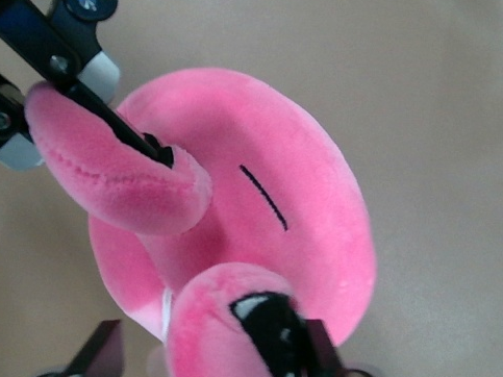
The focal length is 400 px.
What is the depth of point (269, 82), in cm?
57.1
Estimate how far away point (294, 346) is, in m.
0.14
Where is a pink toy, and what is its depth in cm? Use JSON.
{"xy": [255, 218], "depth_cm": 18.1}
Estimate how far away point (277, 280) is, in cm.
15.3
